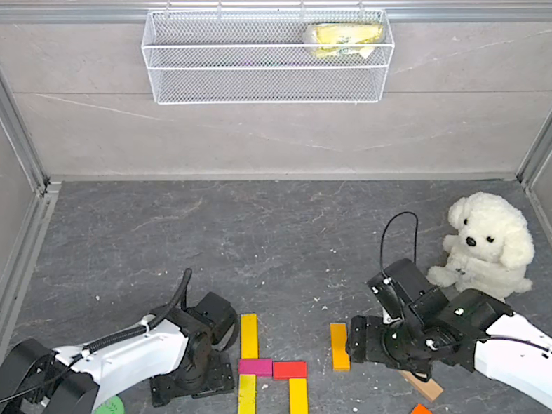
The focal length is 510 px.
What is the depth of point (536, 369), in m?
0.505
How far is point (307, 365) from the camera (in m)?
0.925
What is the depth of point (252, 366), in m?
0.921
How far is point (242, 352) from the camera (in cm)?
93.5
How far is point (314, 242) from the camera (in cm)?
111.4
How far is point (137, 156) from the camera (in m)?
1.233
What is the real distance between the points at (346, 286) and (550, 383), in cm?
55.7
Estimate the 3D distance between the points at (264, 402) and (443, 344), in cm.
41.6
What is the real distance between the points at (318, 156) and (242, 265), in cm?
34.2
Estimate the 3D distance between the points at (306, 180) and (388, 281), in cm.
62.3
